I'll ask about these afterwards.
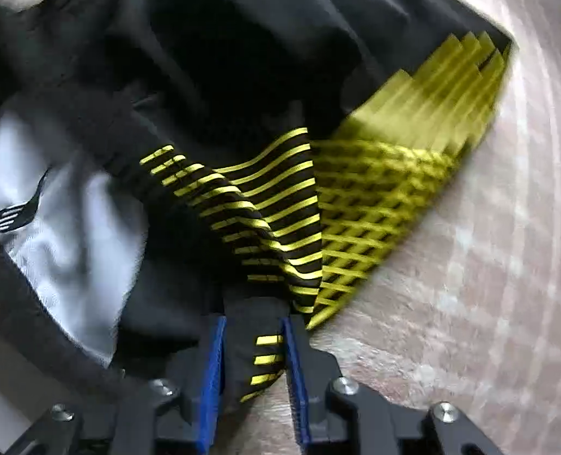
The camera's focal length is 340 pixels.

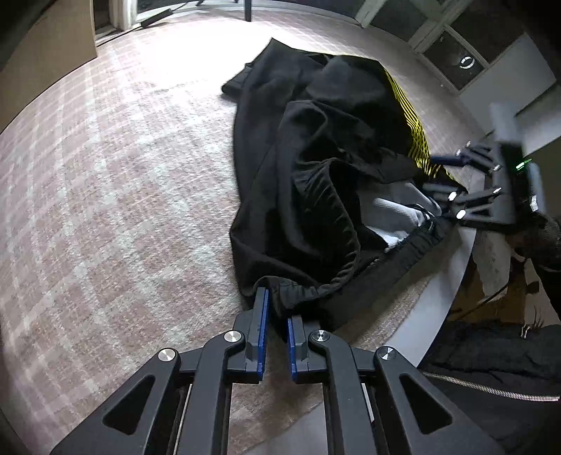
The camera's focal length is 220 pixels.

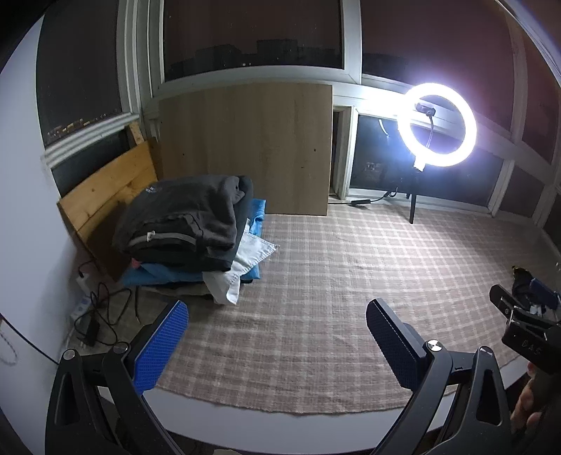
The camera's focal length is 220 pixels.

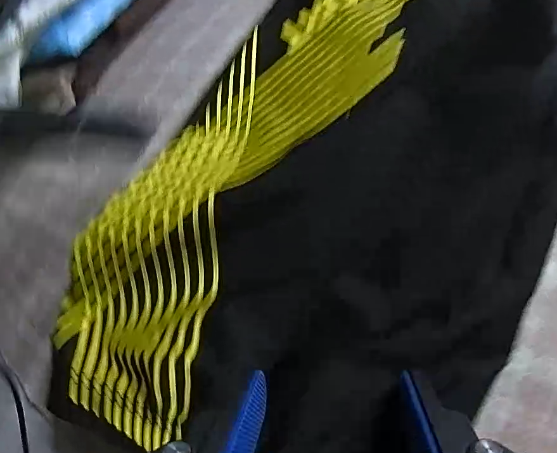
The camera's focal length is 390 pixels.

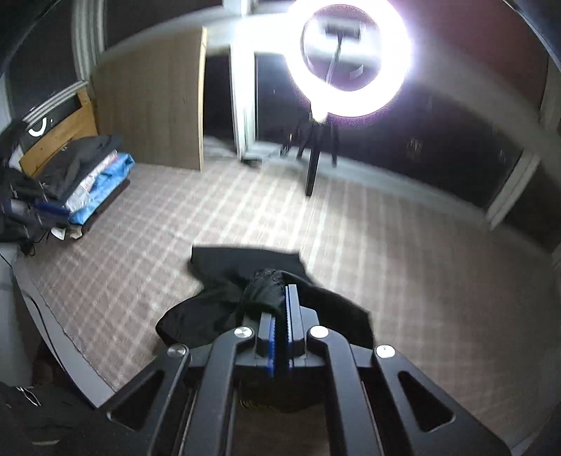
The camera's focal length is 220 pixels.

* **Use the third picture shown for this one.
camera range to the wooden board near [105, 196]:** 17.0 inches
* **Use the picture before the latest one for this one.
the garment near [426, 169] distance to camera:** 6.1 inches
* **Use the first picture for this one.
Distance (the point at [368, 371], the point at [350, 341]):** 0.8 inches
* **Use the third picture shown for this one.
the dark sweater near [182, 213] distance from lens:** 14.4 inches
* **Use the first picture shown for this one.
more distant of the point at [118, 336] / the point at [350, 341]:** the point at [350, 341]
